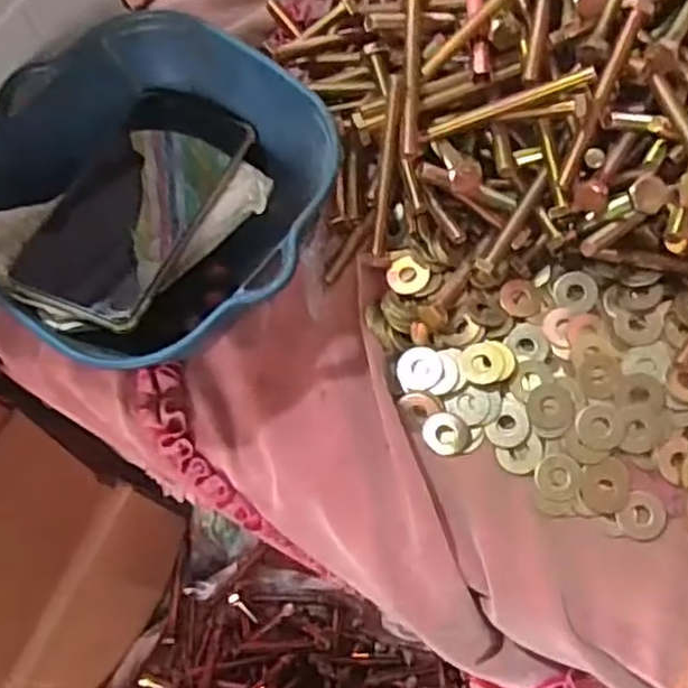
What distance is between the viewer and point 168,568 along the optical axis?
2.696 feet

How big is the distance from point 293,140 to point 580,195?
167 mm

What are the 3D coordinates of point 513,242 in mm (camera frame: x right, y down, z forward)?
(97, -58, 427)

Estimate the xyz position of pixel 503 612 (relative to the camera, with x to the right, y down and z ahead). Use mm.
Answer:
(84, 141, 386)

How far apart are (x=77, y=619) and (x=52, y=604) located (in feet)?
0.173

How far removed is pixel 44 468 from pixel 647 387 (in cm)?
45.7

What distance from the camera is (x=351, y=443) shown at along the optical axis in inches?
15.96

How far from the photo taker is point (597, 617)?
37.7 cm

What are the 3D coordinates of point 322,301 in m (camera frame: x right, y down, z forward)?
(-0.013, -0.024, 0.443)

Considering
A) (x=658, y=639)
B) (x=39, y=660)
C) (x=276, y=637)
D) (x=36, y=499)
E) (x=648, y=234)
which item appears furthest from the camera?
(x=276, y=637)

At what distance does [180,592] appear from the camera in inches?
32.66

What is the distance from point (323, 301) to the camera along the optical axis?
0.443 meters

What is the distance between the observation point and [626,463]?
0.395 m

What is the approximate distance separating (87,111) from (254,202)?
11.5 centimetres

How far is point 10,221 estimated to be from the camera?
428mm

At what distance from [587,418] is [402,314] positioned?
0.385ft

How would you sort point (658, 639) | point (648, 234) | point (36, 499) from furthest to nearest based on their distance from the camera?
point (36, 499), point (648, 234), point (658, 639)

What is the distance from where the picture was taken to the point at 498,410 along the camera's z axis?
1.338ft

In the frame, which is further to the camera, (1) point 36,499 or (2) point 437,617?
(1) point 36,499

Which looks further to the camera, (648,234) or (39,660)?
(39,660)

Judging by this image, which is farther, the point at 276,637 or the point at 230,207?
the point at 276,637

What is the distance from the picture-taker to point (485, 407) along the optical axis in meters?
0.408

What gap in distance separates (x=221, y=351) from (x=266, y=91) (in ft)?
0.493
